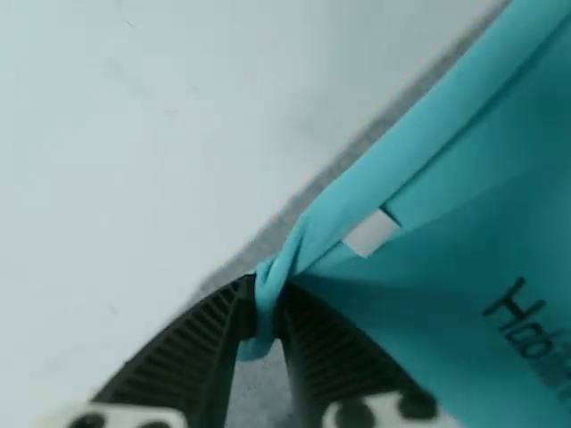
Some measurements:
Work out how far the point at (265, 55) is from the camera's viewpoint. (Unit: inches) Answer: 11.4 in
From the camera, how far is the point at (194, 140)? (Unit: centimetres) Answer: 30.8 cm
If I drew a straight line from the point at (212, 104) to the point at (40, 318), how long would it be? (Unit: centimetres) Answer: 23.8 cm
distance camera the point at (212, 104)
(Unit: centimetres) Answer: 29.8 cm
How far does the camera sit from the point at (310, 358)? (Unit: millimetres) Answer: 94 mm
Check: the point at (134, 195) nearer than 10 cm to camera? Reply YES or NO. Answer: NO
